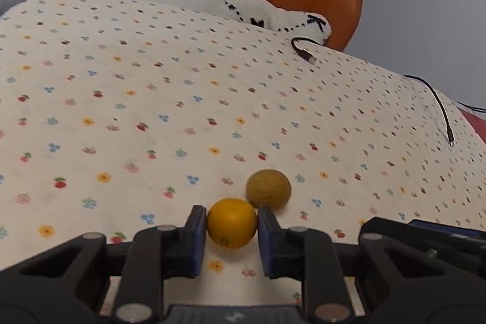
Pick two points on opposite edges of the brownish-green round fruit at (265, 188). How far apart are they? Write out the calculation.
Real size: about 2.8 cm
Opposite edges: (246, 184), (290, 193)
Apparent size = sqrt((290 - 246)^2 + (193 - 184)^2) = 45 px
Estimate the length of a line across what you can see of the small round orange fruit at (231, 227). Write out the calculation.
Real size: about 2.3 cm
Opposite edges: (231, 198), (231, 248)
Apparent size = 248 - 198 = 50 px
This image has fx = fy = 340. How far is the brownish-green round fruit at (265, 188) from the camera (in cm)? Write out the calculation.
Distance from the camera = focal length * real size / apparent size = 340 * 2.8 / 45 = 21.2 cm
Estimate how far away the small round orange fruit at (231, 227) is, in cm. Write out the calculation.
Distance from the camera = focal length * real size / apparent size = 340 * 2.3 / 50 = 15.6 cm
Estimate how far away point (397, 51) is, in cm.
132.5
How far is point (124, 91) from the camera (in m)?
0.248
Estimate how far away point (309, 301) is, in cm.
6.5
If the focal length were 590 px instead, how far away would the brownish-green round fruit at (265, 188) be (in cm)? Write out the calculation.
Distance from the camera = focal length * real size / apparent size = 590 * 2.8 / 45 = 36.7 cm
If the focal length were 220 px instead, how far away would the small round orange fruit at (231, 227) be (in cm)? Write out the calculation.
Distance from the camera = focal length * real size / apparent size = 220 * 2.3 / 50 = 10.1 cm
